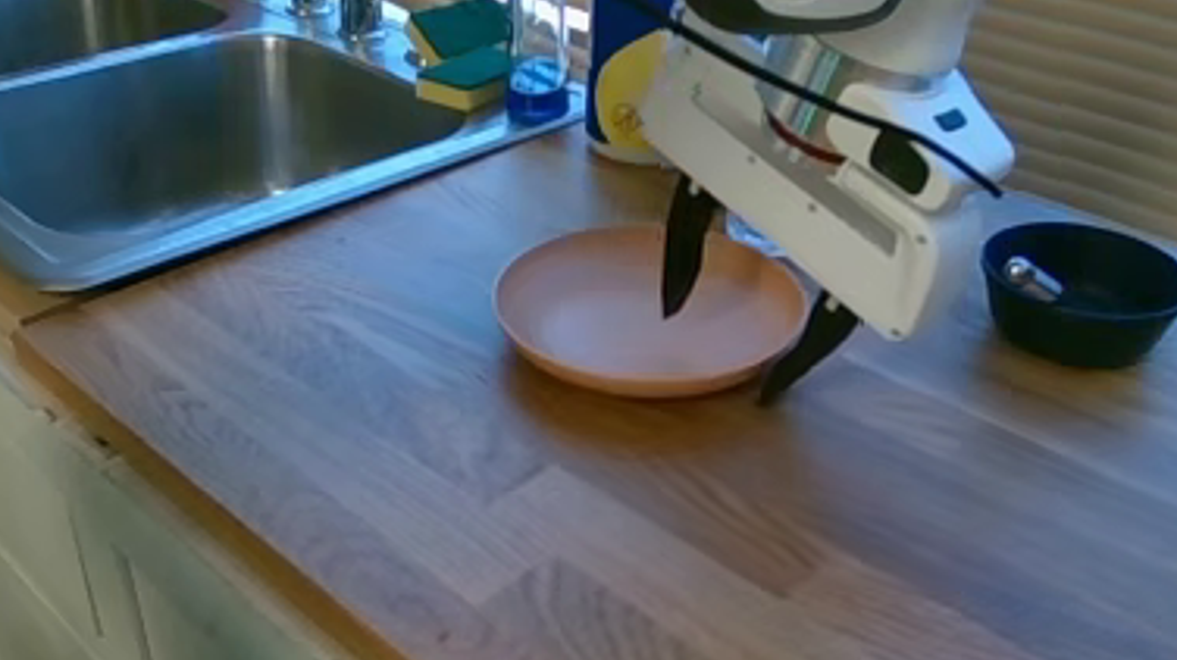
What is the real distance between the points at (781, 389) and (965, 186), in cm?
17.3
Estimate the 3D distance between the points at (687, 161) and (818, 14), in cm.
18.3
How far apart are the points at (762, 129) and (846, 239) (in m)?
0.07
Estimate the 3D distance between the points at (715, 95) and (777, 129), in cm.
5.5
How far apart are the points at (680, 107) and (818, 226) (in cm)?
10.3
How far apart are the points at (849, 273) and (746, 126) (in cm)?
9.3
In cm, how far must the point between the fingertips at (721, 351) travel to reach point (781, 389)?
5.3
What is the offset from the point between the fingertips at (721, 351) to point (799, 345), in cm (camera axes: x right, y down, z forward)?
3.4, -0.4, -6.0
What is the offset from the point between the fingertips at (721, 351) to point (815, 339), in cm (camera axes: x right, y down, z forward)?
4.0, -0.7, -6.9
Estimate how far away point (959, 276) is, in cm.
58.1
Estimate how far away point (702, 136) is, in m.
0.65
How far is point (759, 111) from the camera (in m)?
0.62
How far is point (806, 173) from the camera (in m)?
0.61
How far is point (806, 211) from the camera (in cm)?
61.7
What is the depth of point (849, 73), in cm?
54.8
